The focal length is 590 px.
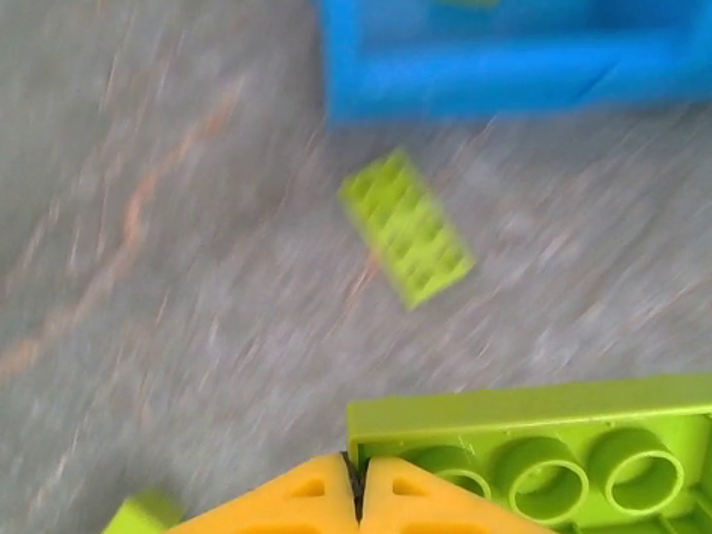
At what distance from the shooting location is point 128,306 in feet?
0.86

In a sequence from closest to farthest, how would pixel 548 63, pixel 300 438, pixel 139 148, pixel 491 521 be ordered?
pixel 491 521 → pixel 548 63 → pixel 300 438 → pixel 139 148

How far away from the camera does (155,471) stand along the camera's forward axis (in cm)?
25.0

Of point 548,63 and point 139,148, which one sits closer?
point 548,63

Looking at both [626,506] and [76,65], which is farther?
[76,65]

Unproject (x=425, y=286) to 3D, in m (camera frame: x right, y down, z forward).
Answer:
(0.031, 0.009, 0.264)

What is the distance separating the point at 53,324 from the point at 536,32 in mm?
266

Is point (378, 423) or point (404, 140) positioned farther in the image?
point (404, 140)

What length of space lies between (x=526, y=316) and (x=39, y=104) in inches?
9.78

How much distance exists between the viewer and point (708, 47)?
0.754 feet

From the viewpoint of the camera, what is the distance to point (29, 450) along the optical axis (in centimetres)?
24.9

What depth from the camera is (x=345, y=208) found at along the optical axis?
0.901 ft

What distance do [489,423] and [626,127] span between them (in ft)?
0.80

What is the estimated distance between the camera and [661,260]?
0.906ft

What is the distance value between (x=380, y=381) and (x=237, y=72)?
0.530 feet

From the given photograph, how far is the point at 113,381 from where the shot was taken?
256 mm

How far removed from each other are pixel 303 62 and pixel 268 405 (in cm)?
16.3

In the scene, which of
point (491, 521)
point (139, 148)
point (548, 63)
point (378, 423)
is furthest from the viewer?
point (139, 148)

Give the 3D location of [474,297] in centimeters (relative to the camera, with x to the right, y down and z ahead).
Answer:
(5.4, 1.4, 26.9)

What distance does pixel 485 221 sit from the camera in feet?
0.91

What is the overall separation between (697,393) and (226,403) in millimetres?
201

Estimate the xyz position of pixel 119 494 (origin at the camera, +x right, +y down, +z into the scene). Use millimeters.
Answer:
(-100, 96, 247)

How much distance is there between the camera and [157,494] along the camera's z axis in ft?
0.81
